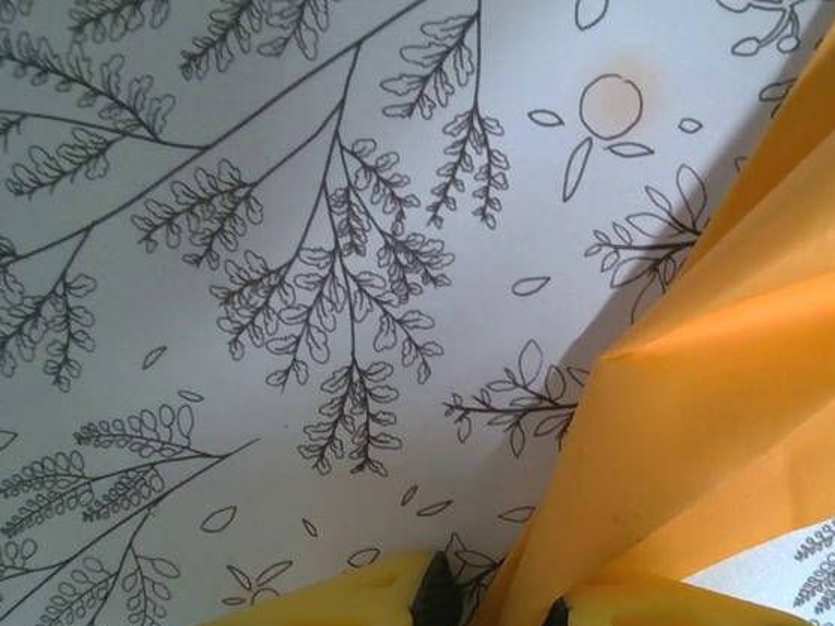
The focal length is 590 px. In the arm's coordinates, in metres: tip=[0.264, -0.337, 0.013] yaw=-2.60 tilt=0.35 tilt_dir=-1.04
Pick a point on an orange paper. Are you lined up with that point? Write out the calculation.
Orange paper: at (729, 428)
Spot straight below the gripper: (497, 575)
Offset right in the picture: about 0.031 m
Offset up in the picture: about 0.027 m
Picture right, in the arm's axes = (cos(yaw), sin(yaw)) = (cos(-2.60), sin(-2.60)) = (-0.857, -0.516)
Picture up, in the arm's axes = (-sin(yaw), cos(yaw)) = (0.516, -0.857)
Move = offset right * picture right + offset up * picture up = 0.031 * (-0.857, -0.516) + 0.027 * (0.516, -0.857) = (-0.013, -0.039) m
Goal = tip + move = (0.264, -0.337) + (-0.013, -0.039) = (0.251, -0.376) m
Length of the move = sqrt((-0.013)^2 + (-0.039)^2) = 0.041 m
Lined up (within 0.02 m)? 0.041 >= 0.02, so no
